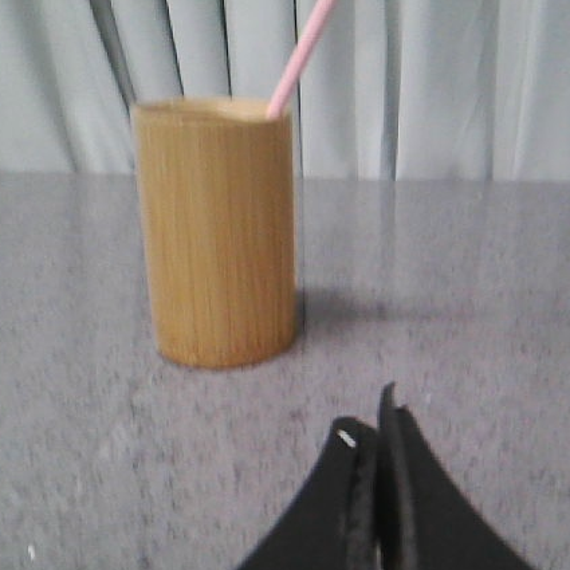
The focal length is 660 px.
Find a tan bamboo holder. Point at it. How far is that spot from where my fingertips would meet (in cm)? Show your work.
Where the fingertips would meet: at (378, 464), depth ≈ 11.7 cm
Tan bamboo holder: at (212, 161), depth ≈ 31.6 cm
Ahead = object depth − fingertip depth = 31.6 − 11.7 = 19.9 cm
Right of the fingertips ≈ -7.4 cm
Down from the fingertips ≈ -9.0 cm
Total distance = √(ahead² + right² + down²) = √(19.9² + (-7.4)² + (-9.0)²) = 23.1 cm
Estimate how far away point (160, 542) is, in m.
0.245
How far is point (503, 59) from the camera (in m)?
0.714
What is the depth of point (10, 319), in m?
0.416
